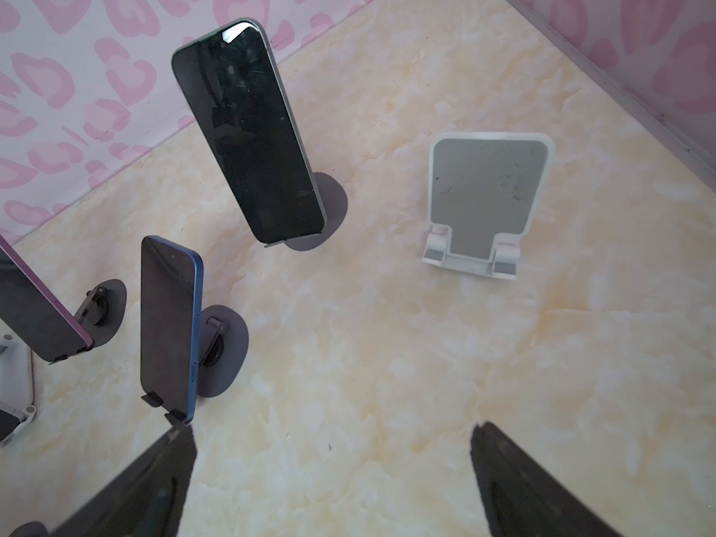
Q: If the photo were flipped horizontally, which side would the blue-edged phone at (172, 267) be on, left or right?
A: Right.
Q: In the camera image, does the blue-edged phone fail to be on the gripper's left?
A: No.
